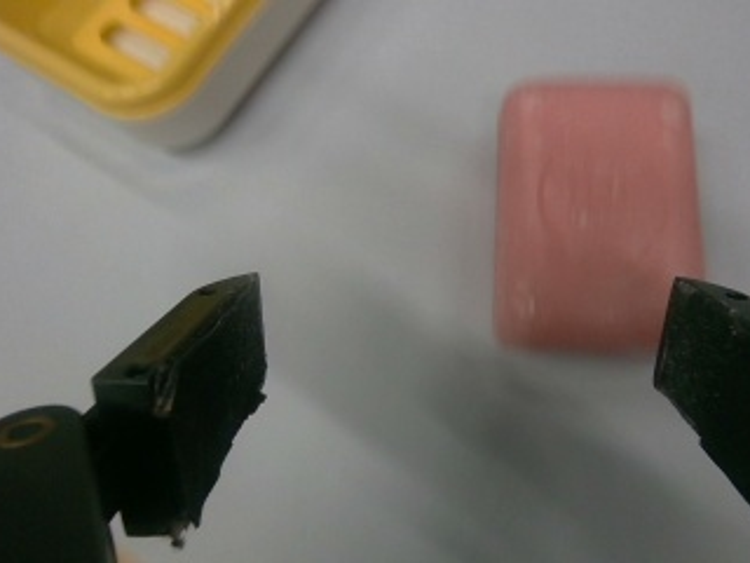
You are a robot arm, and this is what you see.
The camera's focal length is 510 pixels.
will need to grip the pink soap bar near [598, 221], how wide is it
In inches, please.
~2 in.
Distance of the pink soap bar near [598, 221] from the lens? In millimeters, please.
~132 mm.
